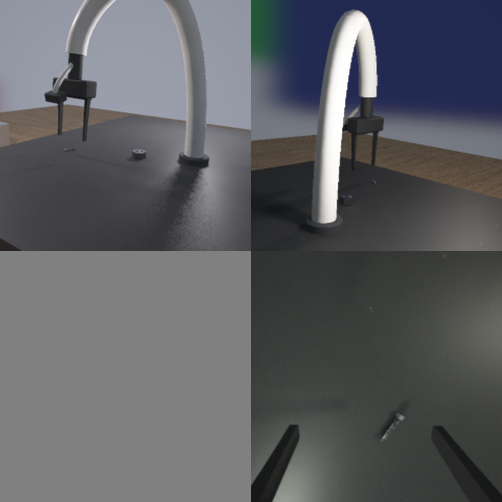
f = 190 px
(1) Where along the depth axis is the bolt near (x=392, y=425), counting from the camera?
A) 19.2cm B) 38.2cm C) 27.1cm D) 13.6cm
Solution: A
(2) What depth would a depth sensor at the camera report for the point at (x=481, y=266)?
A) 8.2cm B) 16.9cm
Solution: B
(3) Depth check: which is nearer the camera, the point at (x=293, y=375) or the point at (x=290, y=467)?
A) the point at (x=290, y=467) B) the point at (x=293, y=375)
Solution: B
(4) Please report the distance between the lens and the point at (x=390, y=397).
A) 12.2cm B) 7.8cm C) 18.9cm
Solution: C
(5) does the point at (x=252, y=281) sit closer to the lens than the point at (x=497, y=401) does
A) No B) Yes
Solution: B
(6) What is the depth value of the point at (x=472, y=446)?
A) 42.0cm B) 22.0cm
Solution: B
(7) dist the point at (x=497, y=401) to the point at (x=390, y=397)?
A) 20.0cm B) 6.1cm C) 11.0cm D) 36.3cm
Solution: C
